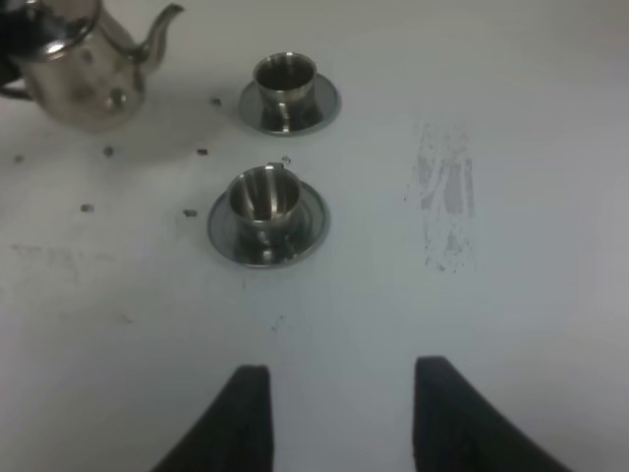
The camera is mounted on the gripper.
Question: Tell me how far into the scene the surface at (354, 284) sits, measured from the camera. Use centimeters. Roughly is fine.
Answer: 44 centimeters

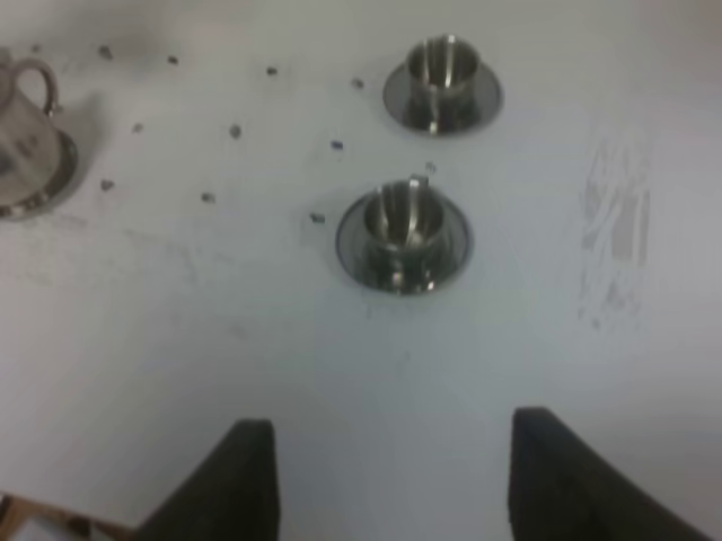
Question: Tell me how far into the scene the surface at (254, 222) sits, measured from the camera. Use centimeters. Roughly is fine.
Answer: 51 centimeters

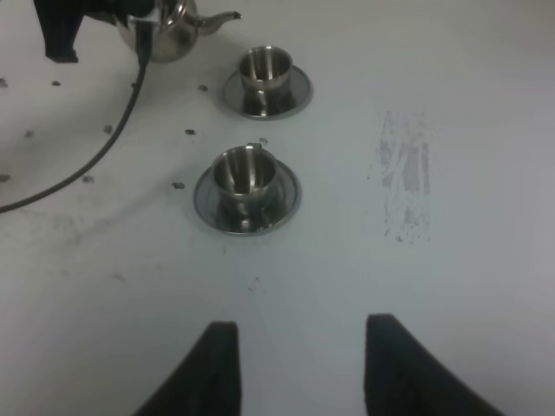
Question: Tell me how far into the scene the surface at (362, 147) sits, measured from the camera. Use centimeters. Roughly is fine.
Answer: 51 centimeters

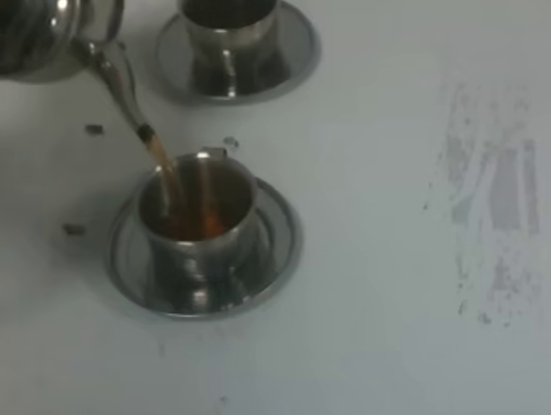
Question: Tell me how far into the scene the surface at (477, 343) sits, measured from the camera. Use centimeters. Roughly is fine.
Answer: 43 centimeters

